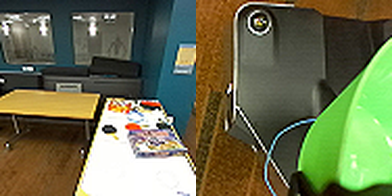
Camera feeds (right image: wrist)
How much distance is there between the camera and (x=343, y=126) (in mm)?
116

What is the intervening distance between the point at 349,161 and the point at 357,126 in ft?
0.112

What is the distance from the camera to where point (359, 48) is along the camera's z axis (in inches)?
22.30

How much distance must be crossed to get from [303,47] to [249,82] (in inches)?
6.50

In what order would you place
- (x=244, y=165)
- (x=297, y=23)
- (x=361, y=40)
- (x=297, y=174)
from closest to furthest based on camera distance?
1. (x=297, y=174)
2. (x=297, y=23)
3. (x=361, y=40)
4. (x=244, y=165)

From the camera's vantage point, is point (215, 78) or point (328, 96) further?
point (215, 78)

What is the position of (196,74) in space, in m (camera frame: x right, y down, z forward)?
(-0.359, -0.089, 0.663)

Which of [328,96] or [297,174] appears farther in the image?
[328,96]

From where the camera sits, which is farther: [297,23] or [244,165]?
[244,165]

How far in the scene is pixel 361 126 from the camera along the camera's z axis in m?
0.191

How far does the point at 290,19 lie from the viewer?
0.478m

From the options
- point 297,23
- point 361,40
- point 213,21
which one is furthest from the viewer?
point 213,21

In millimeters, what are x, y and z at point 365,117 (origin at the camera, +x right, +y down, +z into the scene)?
(69, 19, 192)

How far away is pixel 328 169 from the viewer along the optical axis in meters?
0.114

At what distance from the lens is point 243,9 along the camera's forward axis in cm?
43.7

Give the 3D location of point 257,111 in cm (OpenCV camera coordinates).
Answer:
(-8.1, 3.0, 41.0)

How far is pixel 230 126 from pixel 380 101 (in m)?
0.323

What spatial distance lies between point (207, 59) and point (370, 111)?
643mm

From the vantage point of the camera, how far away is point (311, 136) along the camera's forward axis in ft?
0.509

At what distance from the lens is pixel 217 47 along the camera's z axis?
0.683 metres

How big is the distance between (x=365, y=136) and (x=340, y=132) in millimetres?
88

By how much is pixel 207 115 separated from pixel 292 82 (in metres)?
0.410

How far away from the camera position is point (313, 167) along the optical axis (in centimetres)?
13.2
